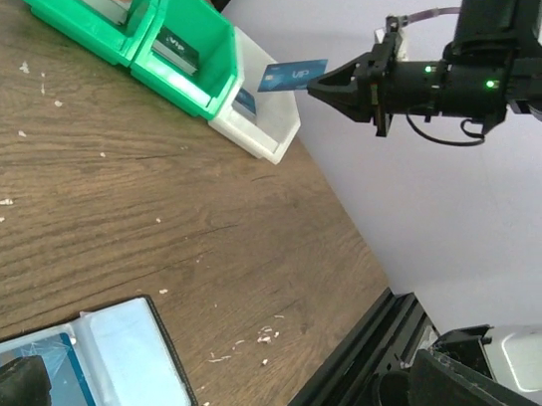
**Question:** If the card holder at [122, 390] were pushed to the blue card at [281, 77], would it move closer to the viewer or farther from the viewer?
**Answer:** farther

**Question:** When the blue card at [281, 77] is moved to the card holder at [122, 390], does it go right or left in the photo?
**Answer:** left

**Question:** The blue card at [281, 77] remains still. In the picture, must the card holder at [122, 390] travel down or up to get to it?
**Answer:** up

